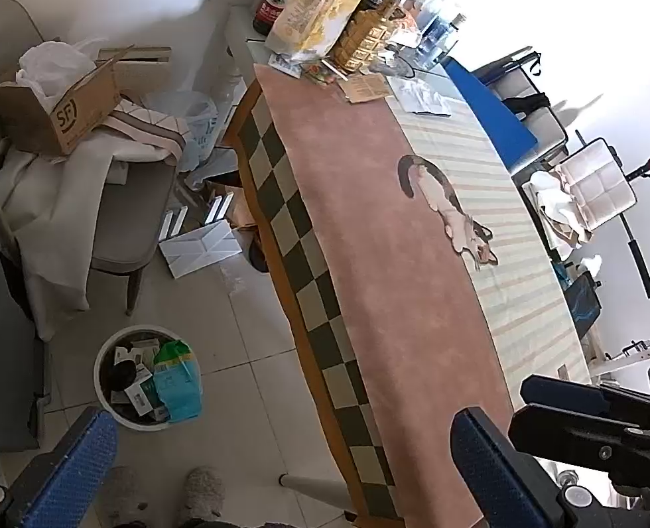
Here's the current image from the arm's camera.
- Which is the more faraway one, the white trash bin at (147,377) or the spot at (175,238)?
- The spot at (175,238)
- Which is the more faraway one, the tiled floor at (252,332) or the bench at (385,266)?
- The tiled floor
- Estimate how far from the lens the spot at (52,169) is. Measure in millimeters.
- About 622 mm
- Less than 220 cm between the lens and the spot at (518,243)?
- Yes
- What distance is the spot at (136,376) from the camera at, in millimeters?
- About 822 mm
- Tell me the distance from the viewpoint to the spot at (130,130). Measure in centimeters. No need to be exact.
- About 74 cm
